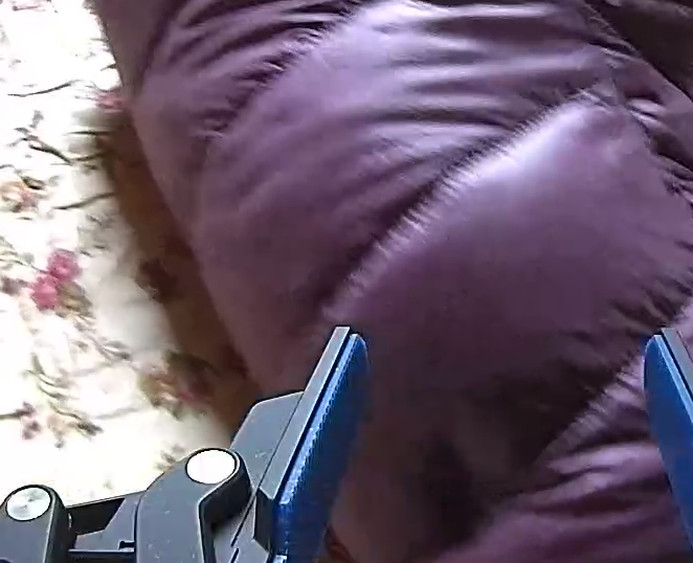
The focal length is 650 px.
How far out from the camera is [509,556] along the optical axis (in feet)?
0.434

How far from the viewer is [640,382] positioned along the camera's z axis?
0.134m

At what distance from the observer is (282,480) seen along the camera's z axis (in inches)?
3.41

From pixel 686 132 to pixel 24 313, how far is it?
0.766ft

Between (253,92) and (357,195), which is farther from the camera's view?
(253,92)

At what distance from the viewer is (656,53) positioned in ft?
0.585

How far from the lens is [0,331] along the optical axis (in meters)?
0.214

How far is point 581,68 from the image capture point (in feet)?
0.555

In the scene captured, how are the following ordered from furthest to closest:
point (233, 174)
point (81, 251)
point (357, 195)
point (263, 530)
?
point (81, 251)
point (233, 174)
point (357, 195)
point (263, 530)

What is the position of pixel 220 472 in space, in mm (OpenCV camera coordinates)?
(-18, 26, 84)

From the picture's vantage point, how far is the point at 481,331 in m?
0.144

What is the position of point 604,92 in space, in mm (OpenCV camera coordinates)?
(72, -53, 166)

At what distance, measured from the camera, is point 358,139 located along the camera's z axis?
16.5 centimetres

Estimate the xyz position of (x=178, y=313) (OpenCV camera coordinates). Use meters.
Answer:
(-0.063, 0.013, 0.237)

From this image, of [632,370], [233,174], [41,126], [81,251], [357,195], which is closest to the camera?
[632,370]

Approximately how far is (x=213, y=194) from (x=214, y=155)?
0.012 meters

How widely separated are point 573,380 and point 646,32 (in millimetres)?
119

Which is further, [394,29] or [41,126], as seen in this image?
[41,126]

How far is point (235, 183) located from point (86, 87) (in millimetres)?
173

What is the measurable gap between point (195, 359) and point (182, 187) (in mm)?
61

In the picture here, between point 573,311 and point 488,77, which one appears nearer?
point 573,311

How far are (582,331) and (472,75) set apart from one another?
76 millimetres

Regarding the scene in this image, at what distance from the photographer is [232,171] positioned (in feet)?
0.606
